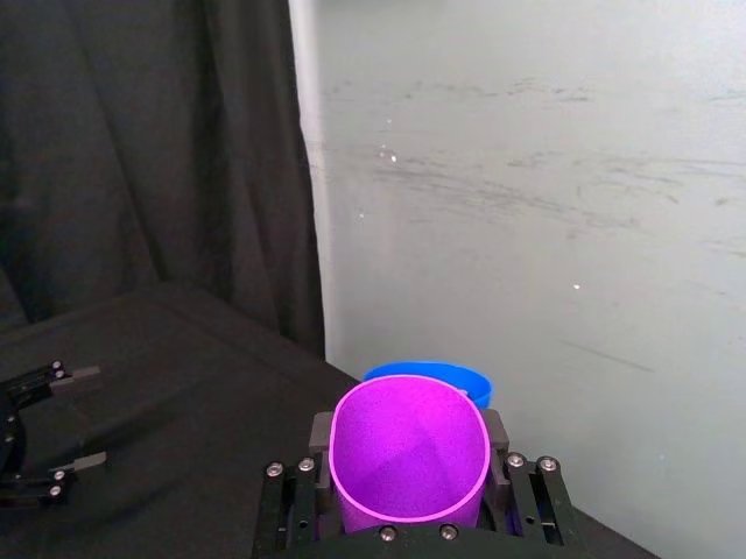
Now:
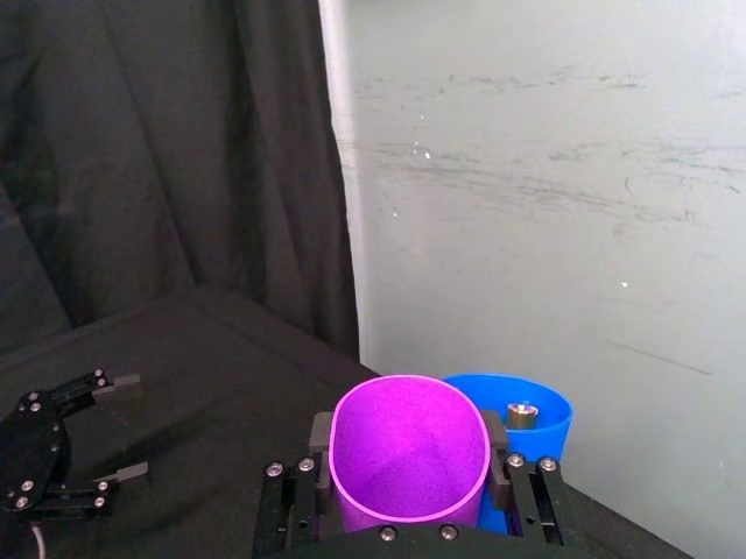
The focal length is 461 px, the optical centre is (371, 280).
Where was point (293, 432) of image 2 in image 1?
[254, 426]
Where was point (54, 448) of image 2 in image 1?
[8, 439]
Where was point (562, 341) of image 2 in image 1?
[519, 341]
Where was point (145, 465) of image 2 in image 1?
[103, 454]
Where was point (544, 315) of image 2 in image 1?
[503, 315]
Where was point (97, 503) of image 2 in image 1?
[52, 492]
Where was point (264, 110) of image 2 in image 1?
[232, 108]
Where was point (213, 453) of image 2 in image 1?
[174, 447]
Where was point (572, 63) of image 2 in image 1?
[530, 75]
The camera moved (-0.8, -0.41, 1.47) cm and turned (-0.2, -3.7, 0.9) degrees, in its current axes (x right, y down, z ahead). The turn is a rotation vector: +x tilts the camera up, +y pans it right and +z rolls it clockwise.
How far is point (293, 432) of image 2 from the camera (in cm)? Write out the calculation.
In image 1: (254, 426)
Lens distortion: small
Corrected for the turn = (254, 426) rotated by (0.2, 3.7, -0.9) degrees = (288, 424)
Disparity in y = 424 - 432 = -8 px, too small to triangulate
Depth ~ 45.8 cm
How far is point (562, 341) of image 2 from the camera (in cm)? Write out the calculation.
In image 1: (519, 341)
Lens distortion: small
Corrected for the turn = (519, 341) rotated by (0.2, 3.7, -0.9) degrees = (553, 338)
Disparity in x = 553 - 562 = -9 px, too small to triangulate
Depth ~ 67.7 cm
